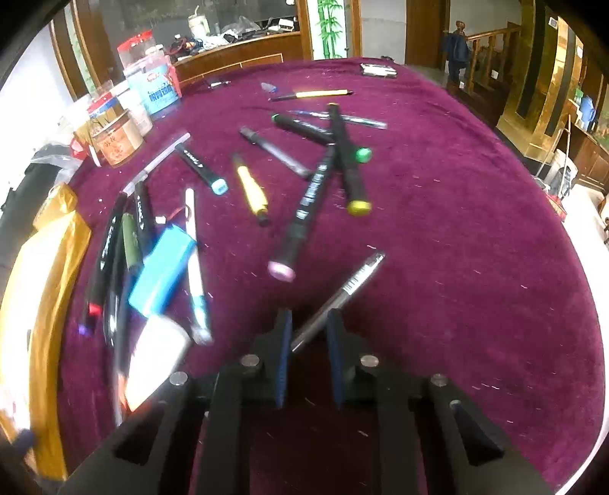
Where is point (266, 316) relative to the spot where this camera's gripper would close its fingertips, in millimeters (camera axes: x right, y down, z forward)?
(-25, 0, 9)

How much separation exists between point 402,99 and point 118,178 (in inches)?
19.10

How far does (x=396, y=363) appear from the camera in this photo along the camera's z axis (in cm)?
11.5

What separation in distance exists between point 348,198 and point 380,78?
0.417 meters

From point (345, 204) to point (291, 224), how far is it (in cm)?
5.1

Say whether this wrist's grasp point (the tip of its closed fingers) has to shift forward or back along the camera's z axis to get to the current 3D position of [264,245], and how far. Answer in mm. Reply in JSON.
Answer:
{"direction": "forward", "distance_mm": 38}

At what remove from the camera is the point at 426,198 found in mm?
178

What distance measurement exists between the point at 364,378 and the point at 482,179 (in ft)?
0.793

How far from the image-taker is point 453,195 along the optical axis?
178 mm

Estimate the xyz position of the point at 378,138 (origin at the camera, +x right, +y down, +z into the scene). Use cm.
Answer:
(8.3, -13.5, 23.3)

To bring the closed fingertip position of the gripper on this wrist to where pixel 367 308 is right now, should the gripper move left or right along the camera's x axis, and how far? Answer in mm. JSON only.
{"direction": "right", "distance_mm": 36}

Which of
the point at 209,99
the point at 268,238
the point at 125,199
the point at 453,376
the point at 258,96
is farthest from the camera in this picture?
the point at 209,99

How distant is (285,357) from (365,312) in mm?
68

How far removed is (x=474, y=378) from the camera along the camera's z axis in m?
0.100

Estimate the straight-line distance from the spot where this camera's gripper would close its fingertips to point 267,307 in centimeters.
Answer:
2.9

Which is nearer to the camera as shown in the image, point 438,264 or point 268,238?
point 438,264

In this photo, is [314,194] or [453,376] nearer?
[453,376]

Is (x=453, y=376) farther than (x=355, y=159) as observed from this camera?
No

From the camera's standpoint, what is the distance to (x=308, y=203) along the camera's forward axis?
16.6 cm

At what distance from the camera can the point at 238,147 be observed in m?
0.247

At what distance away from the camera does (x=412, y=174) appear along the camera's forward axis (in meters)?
0.196

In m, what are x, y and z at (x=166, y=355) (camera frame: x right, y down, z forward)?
(-0.080, 0.056, 0.109)

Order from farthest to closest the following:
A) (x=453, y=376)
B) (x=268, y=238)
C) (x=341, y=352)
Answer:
1. (x=268, y=238)
2. (x=453, y=376)
3. (x=341, y=352)

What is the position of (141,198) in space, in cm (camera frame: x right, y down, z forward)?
(-17.7, -6.3, 20.0)

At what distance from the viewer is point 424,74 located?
103.09 inches

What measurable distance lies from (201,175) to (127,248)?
10.2 centimetres

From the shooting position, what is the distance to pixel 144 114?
32.2cm
